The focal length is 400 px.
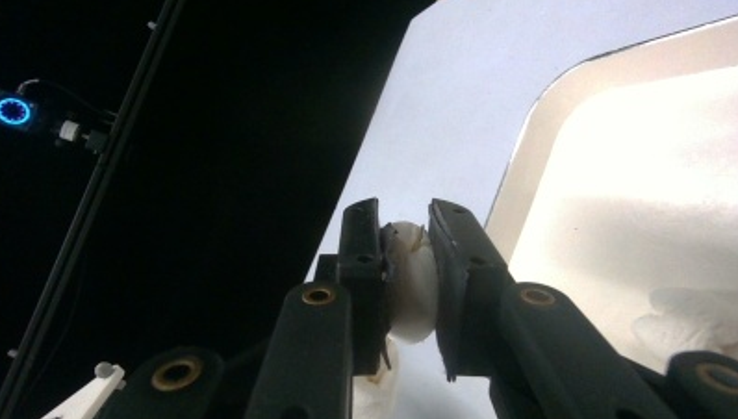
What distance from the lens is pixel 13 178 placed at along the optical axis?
88.1 centimetres

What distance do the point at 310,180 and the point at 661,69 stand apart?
98.2 centimetres

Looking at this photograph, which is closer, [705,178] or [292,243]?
[705,178]

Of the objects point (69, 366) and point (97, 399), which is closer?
point (97, 399)

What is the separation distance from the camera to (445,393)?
213 millimetres

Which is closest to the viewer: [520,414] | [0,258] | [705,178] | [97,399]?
[520,414]

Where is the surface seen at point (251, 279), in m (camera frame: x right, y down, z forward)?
(-0.317, 0.187, 1.080)

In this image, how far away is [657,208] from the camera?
152 mm

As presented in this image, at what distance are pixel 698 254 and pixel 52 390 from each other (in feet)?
4.045

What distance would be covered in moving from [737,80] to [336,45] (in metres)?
1.062

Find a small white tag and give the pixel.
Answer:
[71, 408]

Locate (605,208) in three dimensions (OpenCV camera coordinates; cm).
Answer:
(10.0, 0.0, 17.0)

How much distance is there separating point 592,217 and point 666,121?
4.7cm

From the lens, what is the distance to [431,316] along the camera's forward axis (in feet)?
0.302

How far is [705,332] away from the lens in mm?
123

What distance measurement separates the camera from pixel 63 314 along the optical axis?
924mm

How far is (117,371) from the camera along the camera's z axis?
0.177 m

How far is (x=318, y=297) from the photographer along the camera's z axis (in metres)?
0.073
